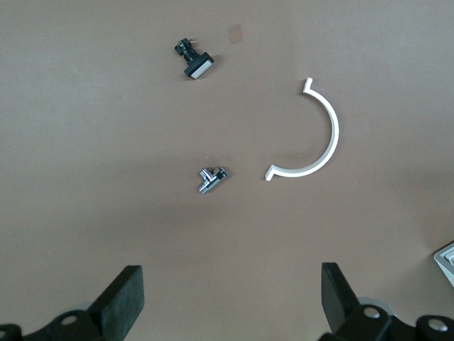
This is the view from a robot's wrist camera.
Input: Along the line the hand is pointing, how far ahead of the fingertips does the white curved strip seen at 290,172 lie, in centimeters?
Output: 38.8 centimeters.
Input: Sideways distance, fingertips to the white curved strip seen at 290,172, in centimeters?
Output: Right 7.7 centimeters.
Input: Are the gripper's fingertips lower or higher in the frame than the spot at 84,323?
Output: Higher.
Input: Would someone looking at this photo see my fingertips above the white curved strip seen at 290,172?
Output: No.
